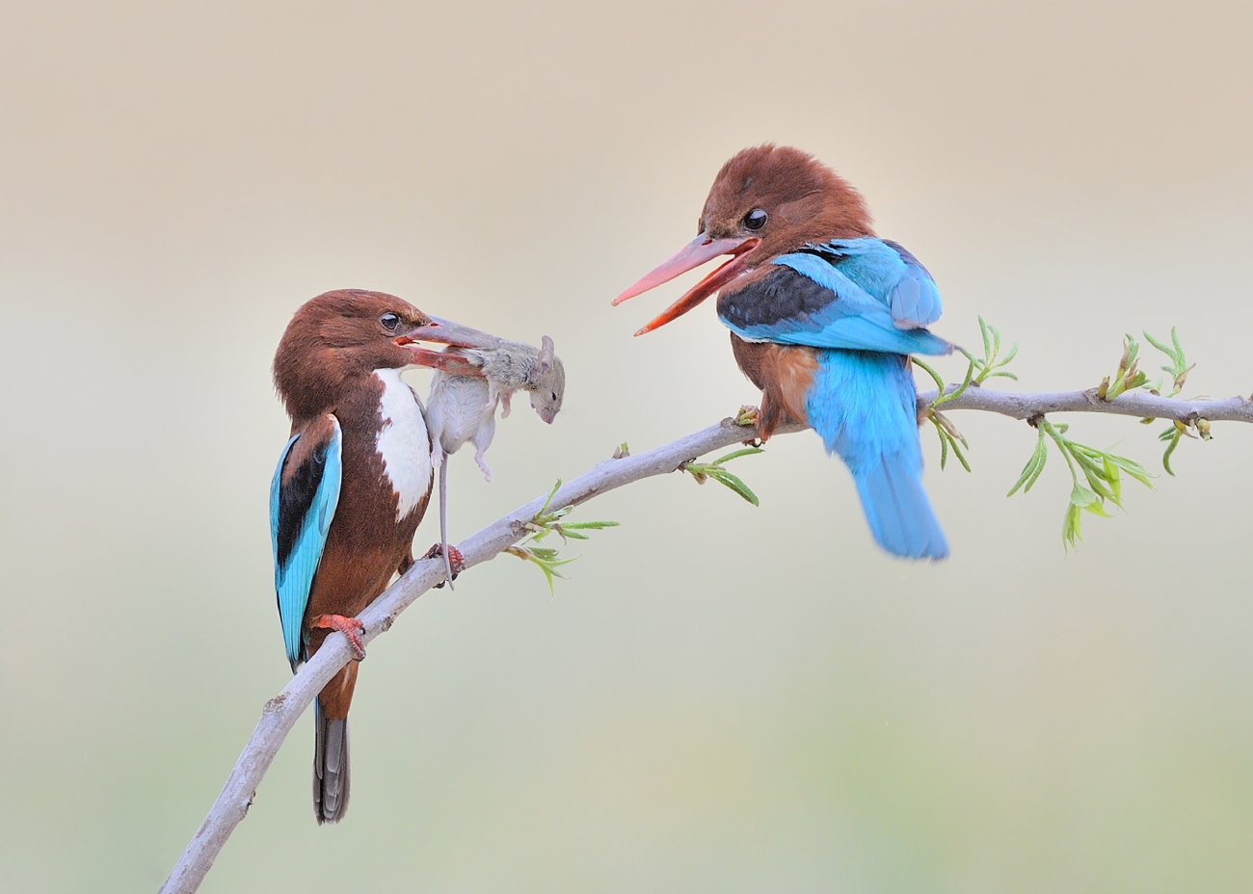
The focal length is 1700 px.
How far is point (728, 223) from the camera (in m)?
0.851
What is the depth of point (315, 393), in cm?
77.8
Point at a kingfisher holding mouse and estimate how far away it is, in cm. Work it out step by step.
Pixel: (349, 485)
Opposite edges: (318, 819), (367, 293)
Size in pixels = √((367 − 318)² + (819 − 293)²) = 528 px
Real size ≈ 24.0 cm
Depth = focal length × real size ÷ size in pixels = 1700 × 24.0 ÷ 528 = 77.3 cm
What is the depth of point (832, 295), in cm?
78.1
